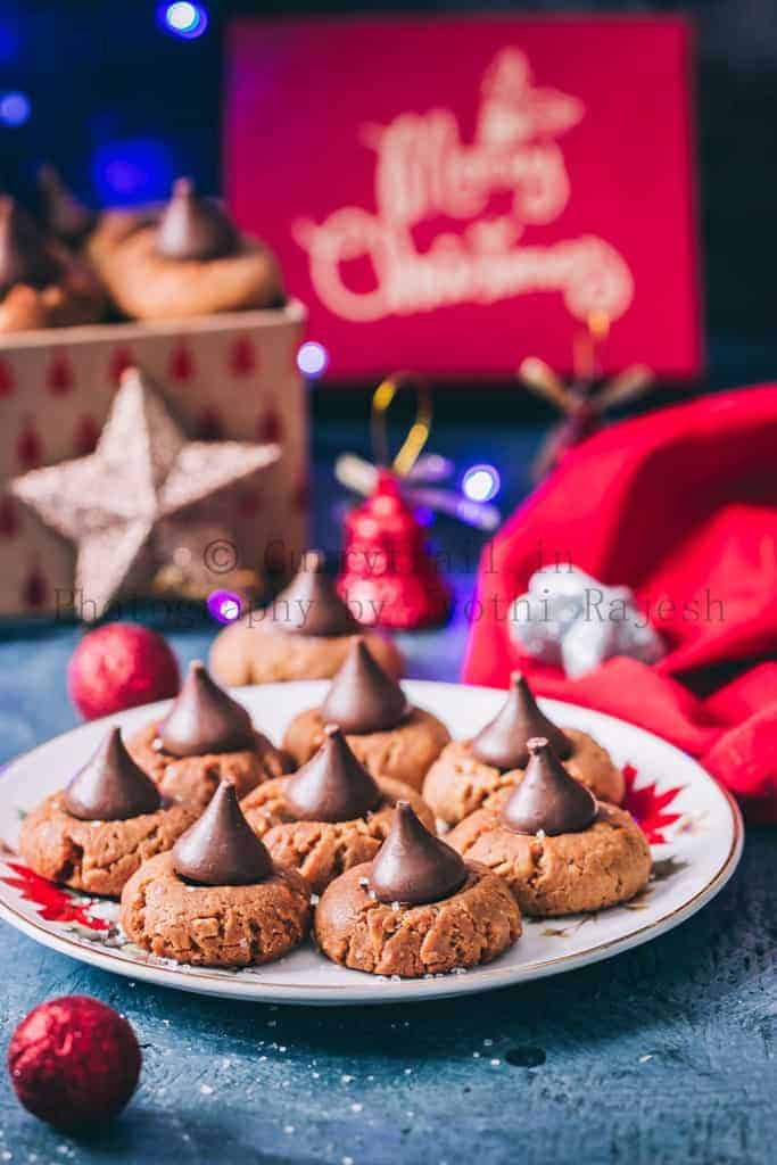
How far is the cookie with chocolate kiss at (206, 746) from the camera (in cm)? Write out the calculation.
Endpoints: (190, 664), (280, 774)
Actual size ≈ 3.6 cm
Size in pixels = √((280 - 190)² + (774 - 664)²) = 142 px
Focal length ≈ 2710 px
Depth = focal length · actual size / size in pixels = 2710 · 3.6 / 142 = 68.7 cm
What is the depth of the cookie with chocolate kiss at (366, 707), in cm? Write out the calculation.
Endpoints: (311, 709), (417, 793)
Actual size ≈ 3.5 cm
Size in pixels = √((417 - 311)² + (793 - 709)²) = 135 px
Depth = focal length · actual size / size in pixels = 2710 · 3.5 / 135 = 70.3 cm
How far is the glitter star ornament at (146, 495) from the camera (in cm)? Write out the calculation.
Endpoints: (87, 623), (273, 444)
Actual size ≈ 8.1 cm
Size in pixels = √((273 - 87)² + (623 - 444)²) = 258 px
Depth = focal length · actual size / size in pixels = 2710 · 8.1 / 258 = 85.1 cm
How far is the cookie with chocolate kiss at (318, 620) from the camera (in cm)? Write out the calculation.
Endpoints: (208, 658), (402, 658)
Actual size ≈ 5.4 cm
Size in pixels = 402 - 208 = 194 px
Depth = focal length · actual size / size in pixels = 2710 · 5.4 / 194 = 75.4 cm
